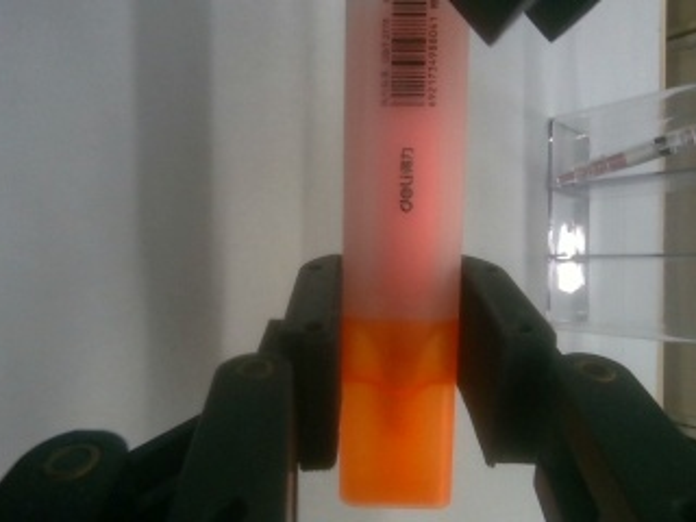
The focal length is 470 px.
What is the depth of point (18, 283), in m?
0.111
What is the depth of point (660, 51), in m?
0.421
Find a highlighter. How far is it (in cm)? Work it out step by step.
Pixel: (405, 72)
Opposite edges: (344, 252), (460, 254)
Apparent size = sqrt((460 - 344)^2 + (254 - 252)^2) = 116 px
Actual size ≈ 2.0 cm
Depth = focal length * actual size / apparent size = 470 * 2.0 / 116 = 8.1 cm
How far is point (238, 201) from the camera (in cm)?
14.9
